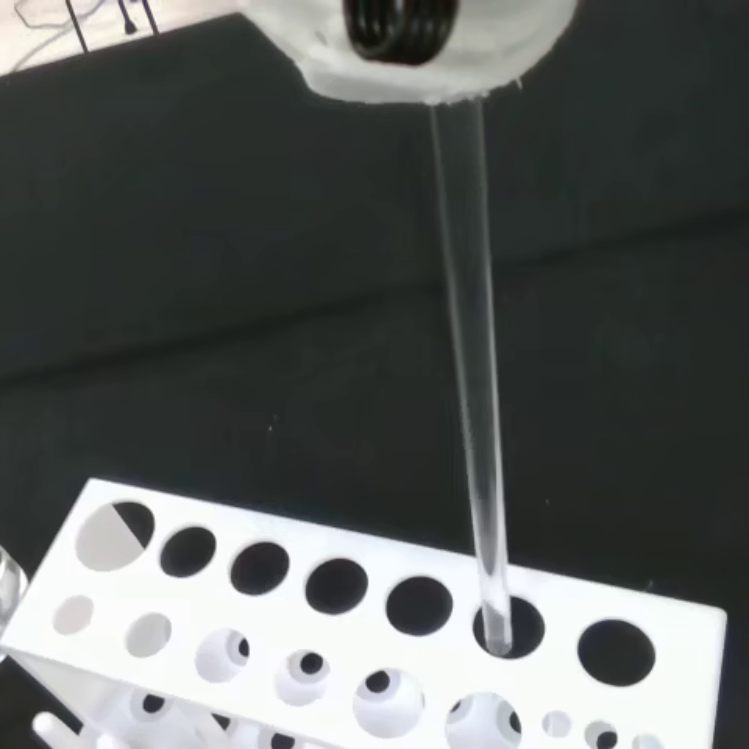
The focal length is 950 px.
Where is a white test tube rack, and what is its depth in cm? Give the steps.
Location: (173, 612)
Endpoints: (14, 614), (724, 614)
Apparent size = 724 - 14 = 710 px
True size: about 23.5 cm
Distance = focal length * true size / apparent size = 950 * 23.5 / 710 = 31.4 cm
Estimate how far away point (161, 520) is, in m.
0.353
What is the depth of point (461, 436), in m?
0.458
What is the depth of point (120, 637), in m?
0.326
